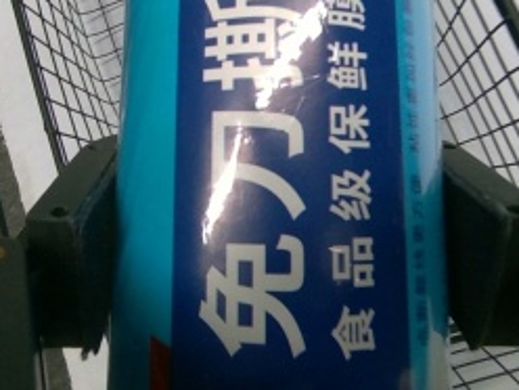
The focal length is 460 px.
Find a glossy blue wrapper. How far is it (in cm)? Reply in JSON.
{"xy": [279, 279], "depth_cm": 6.3}
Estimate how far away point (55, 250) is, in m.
0.070
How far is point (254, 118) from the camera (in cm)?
6.6
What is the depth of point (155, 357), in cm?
6.6
